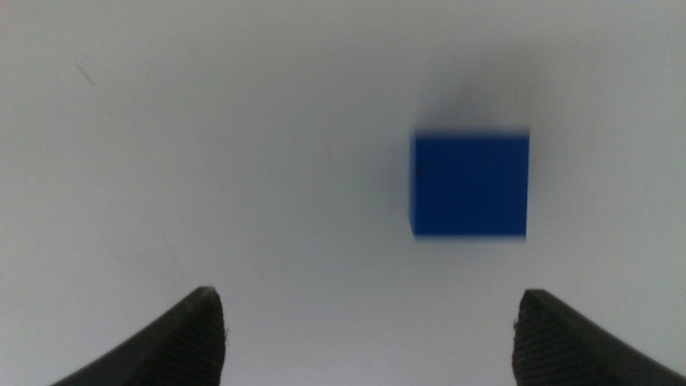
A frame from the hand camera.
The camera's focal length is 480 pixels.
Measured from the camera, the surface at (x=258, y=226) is 27.8 cm away.
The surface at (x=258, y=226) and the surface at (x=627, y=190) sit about 20.3 cm from each other.
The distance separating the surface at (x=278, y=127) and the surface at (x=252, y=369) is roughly 14.6 cm.
